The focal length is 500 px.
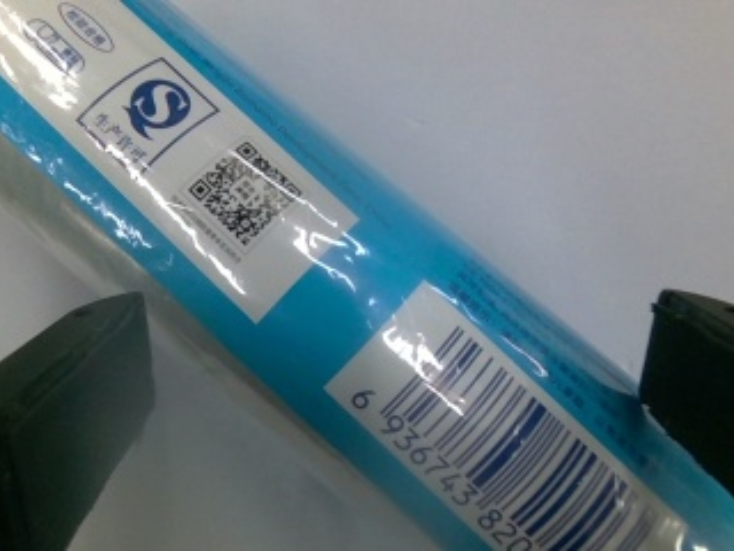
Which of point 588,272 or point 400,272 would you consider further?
point 588,272

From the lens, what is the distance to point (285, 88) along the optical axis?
0.150 meters

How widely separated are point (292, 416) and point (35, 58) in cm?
7.8

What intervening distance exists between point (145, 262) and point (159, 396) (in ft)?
0.216

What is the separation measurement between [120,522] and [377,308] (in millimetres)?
106

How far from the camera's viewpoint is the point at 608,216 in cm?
15.1

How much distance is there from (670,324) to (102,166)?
9.7cm

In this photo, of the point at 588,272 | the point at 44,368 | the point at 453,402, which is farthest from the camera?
the point at 588,272

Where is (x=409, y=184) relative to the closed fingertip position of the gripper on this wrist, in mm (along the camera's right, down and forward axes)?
(8, -33, 36)

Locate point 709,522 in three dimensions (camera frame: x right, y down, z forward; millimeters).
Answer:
(53, 39, 79)

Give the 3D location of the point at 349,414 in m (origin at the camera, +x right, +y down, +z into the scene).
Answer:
(-0.003, 0.024, 0.086)

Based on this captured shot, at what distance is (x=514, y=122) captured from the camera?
0.499 feet

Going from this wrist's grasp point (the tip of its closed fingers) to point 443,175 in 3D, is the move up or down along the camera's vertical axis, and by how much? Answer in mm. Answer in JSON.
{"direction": "up", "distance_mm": 36}

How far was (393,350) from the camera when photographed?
85mm

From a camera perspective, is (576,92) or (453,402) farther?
(576,92)

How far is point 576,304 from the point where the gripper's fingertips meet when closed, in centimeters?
6.6

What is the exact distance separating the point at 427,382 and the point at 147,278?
5.3 cm

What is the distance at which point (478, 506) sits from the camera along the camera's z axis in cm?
8.5

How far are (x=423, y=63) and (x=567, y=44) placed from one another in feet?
0.150

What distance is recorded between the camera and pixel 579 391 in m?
0.090

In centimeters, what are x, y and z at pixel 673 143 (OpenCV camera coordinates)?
(9.3, -4.0, 15.4)

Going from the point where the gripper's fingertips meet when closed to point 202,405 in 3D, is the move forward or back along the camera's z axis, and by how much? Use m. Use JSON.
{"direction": "forward", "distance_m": 0.027}

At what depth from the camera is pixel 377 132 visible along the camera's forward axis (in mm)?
150

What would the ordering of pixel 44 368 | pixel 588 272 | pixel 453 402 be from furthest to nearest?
pixel 588 272, pixel 453 402, pixel 44 368

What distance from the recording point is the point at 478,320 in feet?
0.290

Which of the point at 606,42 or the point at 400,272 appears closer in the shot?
the point at 400,272

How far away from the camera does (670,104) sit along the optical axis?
156 millimetres
